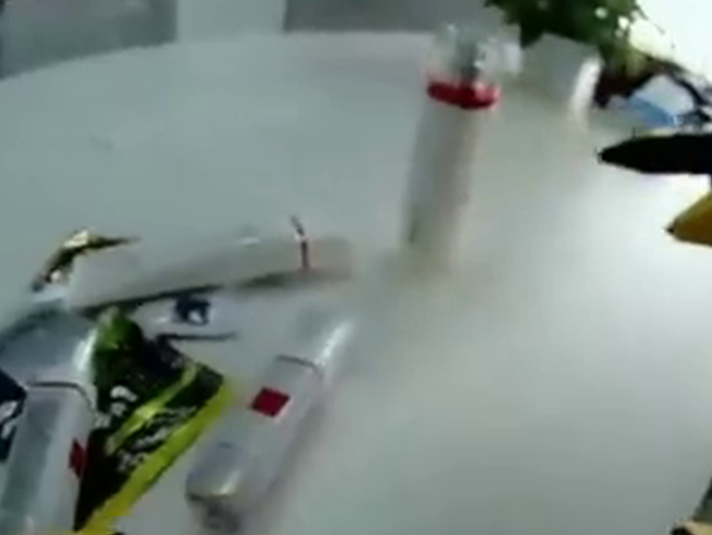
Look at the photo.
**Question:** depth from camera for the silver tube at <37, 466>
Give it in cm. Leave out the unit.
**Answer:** 15.9

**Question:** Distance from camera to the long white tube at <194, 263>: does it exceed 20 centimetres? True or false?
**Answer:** true

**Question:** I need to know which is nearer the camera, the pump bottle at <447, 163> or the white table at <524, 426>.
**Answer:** white table

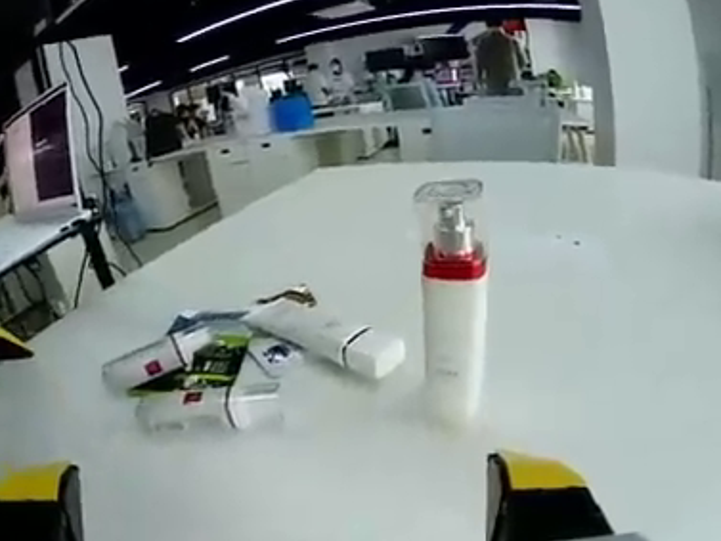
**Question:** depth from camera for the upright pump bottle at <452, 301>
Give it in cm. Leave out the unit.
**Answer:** 22.9

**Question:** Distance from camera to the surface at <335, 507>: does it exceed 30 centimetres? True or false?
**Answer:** false

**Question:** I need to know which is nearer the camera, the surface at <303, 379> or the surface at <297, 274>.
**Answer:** surface at <303, 379>

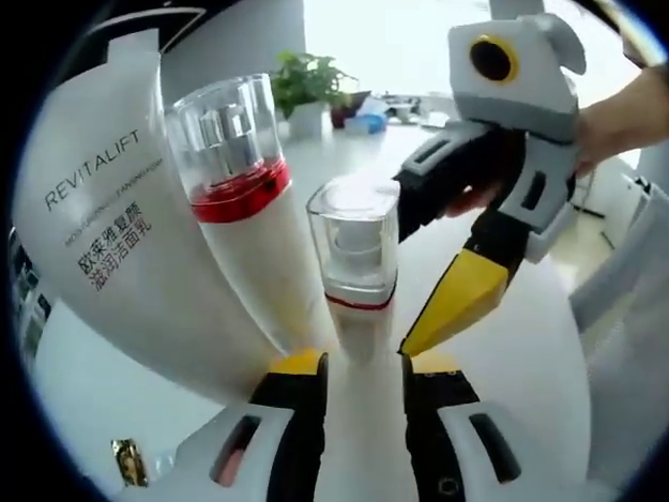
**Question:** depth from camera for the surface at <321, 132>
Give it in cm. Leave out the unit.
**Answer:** 78.0

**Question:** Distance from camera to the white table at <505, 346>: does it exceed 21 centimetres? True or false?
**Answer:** false

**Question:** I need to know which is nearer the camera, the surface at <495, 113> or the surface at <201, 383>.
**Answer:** surface at <201, 383>

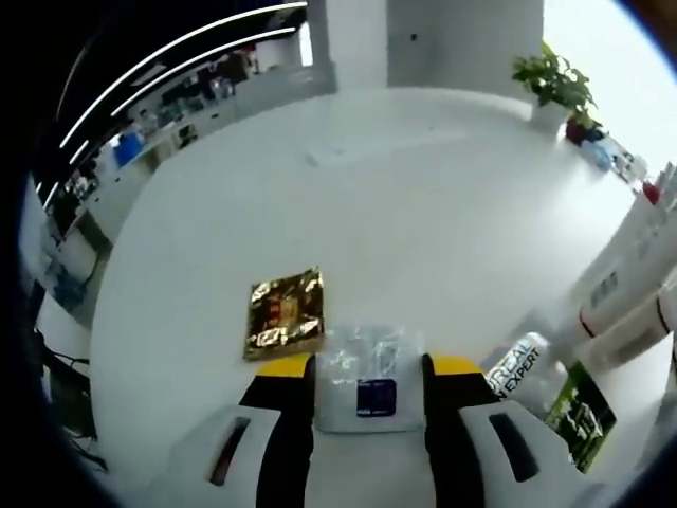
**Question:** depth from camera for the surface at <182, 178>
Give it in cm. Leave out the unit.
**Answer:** 34.5

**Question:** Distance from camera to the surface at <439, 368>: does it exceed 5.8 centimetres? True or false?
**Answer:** true

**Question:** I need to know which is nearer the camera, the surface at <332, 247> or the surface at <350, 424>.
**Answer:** surface at <350, 424>

